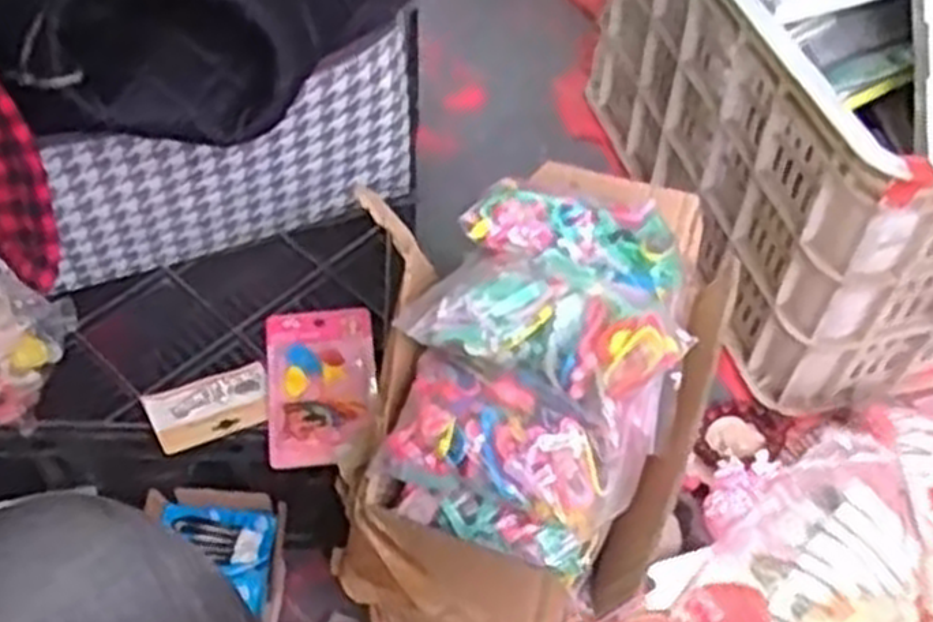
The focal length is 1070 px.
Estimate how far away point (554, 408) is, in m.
0.620
